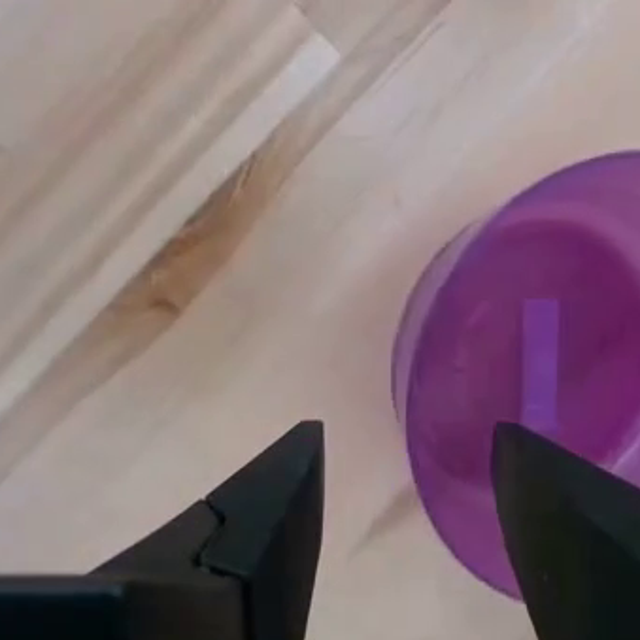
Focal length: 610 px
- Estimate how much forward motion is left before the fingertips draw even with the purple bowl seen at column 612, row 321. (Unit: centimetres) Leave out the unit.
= 9.9
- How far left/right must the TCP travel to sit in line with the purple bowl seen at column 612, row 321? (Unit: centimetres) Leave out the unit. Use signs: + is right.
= 7.8
